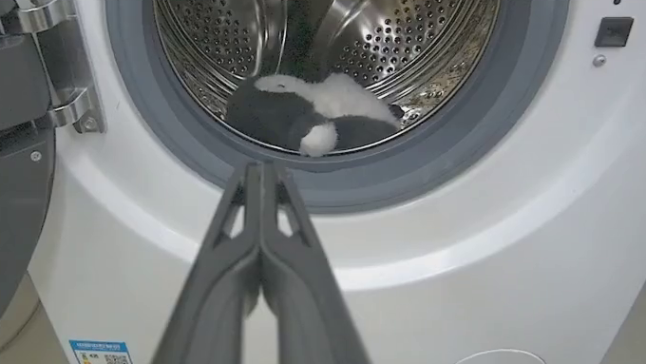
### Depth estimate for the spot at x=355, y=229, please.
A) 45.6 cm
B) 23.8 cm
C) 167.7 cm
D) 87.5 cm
A)

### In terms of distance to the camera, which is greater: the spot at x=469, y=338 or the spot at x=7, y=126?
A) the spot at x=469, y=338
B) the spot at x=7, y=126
A)

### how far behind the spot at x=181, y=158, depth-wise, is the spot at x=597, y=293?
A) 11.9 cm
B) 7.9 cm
B)

